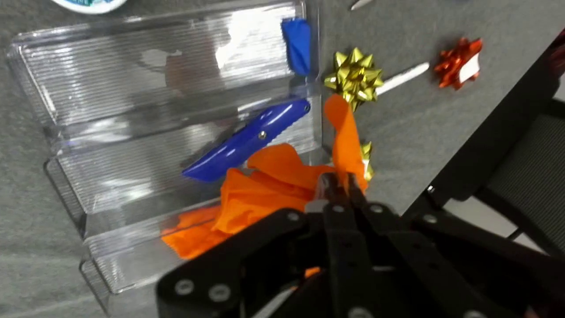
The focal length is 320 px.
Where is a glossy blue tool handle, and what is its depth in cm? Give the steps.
Pixel: (226, 157)
Endpoints: (196, 179), (304, 99)
Size in the image = sqrt((304 - 196)^2 + (179 - 99)^2) = 134 px
True size: about 13.6 cm
Depth = focal length * true size / size in the image = 320 * 13.6 / 134 = 32.5 cm
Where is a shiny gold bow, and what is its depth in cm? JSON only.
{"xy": [354, 81], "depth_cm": 36.3}
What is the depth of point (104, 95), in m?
0.290
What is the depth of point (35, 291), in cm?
35.9
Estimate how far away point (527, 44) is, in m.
0.470
